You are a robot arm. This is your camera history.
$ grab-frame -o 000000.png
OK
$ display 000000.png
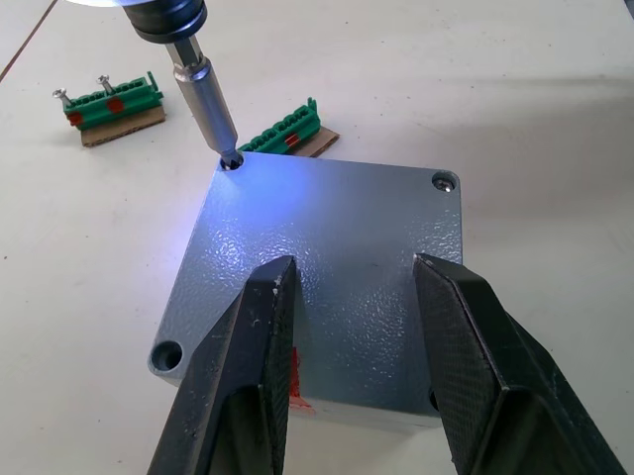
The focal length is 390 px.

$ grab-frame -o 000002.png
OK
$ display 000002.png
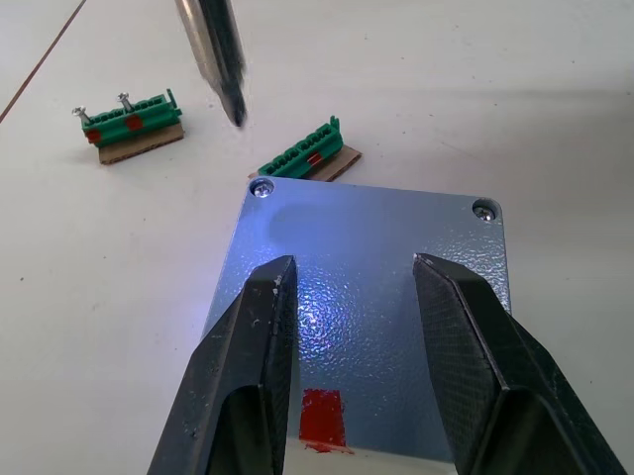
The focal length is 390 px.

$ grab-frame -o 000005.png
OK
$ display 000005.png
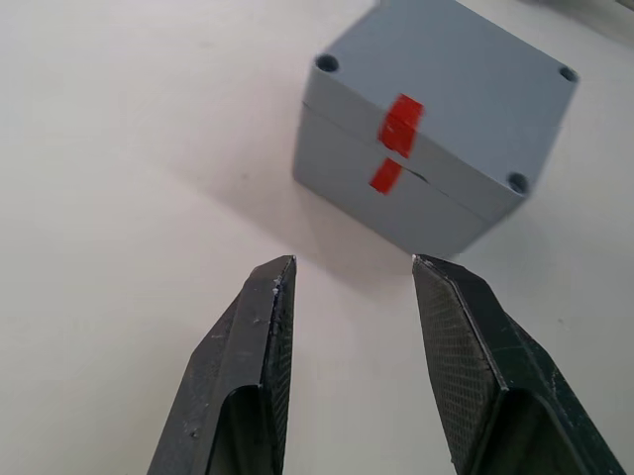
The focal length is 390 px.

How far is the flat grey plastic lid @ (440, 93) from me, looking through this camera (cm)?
13.2 centimetres

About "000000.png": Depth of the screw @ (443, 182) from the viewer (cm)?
12.1 centimetres

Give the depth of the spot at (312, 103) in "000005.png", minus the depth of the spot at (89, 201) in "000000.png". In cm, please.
-3.8 centimetres

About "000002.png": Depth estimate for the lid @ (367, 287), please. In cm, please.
10.4 centimetres

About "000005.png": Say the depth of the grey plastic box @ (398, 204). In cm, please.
15.4 centimetres

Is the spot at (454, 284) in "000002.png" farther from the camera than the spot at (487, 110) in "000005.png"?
no

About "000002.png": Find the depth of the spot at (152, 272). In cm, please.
15.7 centimetres

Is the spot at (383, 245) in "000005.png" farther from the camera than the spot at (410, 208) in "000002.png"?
yes

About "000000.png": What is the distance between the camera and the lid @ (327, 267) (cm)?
10.5 centimetres

